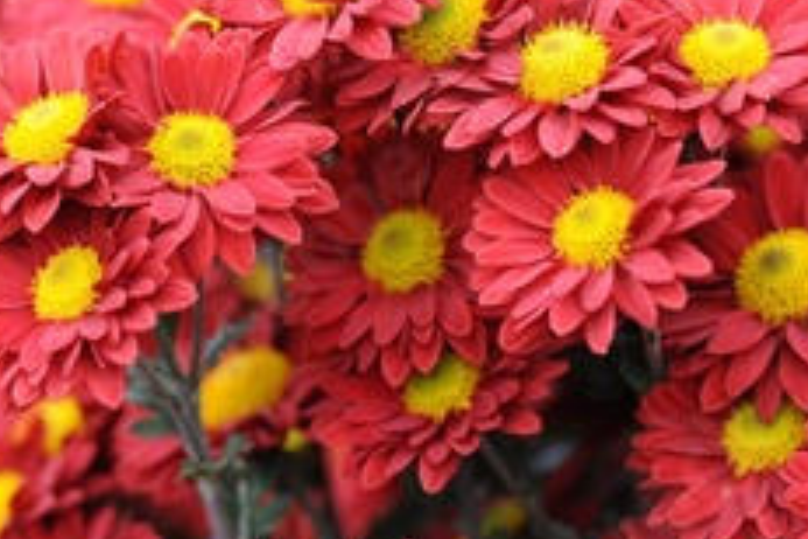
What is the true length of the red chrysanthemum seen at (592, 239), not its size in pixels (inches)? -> 1.8 in
